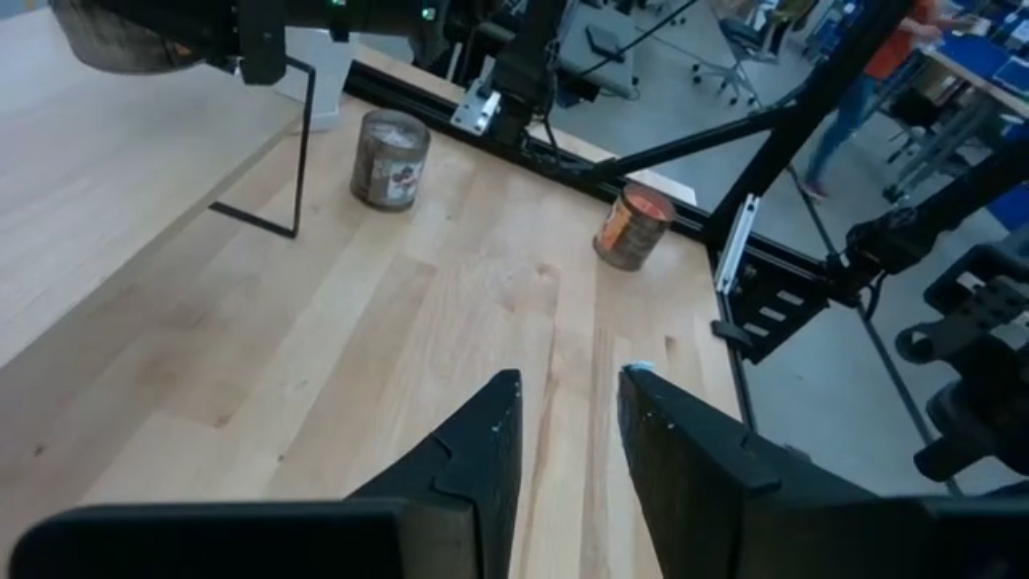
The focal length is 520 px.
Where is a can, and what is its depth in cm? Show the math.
Location: (394, 139)
Endpoints: (380, 209), (400, 112)
Apparent size = sqrt((400 - 380)^2 + (209 - 112)^2) = 99 px
True size ≈ 11.1 cm
Distance from the camera = focal length * true size / apparent size = 520 * 11.1 / 99 = 58.3 cm
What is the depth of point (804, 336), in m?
2.42
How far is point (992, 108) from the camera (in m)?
3.97
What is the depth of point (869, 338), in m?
2.63
